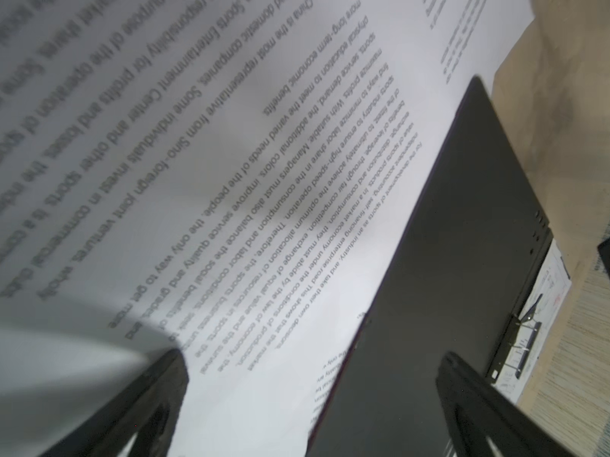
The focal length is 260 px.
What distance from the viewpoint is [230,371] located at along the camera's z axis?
11.2cm

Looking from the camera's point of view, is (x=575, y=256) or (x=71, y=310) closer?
(x=71, y=310)

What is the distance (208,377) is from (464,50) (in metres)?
0.197

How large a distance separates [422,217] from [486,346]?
0.226 meters

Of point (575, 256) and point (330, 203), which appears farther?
point (575, 256)

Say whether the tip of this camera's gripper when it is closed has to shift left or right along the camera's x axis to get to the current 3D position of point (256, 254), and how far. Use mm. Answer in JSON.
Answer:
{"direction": "left", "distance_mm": 23}

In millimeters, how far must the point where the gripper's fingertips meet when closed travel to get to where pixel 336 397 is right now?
77

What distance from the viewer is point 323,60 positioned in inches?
3.74

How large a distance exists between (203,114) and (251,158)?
20mm

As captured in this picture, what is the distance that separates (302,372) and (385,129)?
122mm

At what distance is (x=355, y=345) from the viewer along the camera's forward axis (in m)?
0.153

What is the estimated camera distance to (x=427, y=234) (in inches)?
6.33

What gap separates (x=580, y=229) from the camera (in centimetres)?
38.1

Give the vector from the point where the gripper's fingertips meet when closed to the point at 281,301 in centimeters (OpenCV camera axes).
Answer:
(-1.4, -1.8, 2.0)

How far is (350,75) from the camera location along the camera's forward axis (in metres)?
0.103

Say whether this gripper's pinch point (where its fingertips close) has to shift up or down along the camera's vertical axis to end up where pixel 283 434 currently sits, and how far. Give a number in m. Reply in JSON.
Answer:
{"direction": "down", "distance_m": 0.055}

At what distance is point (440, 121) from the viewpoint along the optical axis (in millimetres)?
139

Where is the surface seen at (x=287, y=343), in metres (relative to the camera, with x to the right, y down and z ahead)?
(-0.008, 0.051, 0.124)

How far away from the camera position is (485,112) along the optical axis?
160 millimetres

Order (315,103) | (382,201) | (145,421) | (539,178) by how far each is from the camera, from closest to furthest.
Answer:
(145,421) → (315,103) → (382,201) → (539,178)

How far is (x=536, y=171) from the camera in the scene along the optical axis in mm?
227

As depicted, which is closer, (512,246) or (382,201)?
(382,201)

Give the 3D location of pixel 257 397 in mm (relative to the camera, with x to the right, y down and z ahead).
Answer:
(-22, 75, 124)

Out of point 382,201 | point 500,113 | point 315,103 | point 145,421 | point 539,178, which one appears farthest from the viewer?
point 539,178

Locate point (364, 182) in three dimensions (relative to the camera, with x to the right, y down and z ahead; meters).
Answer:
(0.029, -0.021, 0.122)

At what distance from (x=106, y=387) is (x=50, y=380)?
0.015 m

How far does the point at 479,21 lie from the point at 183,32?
0.155m
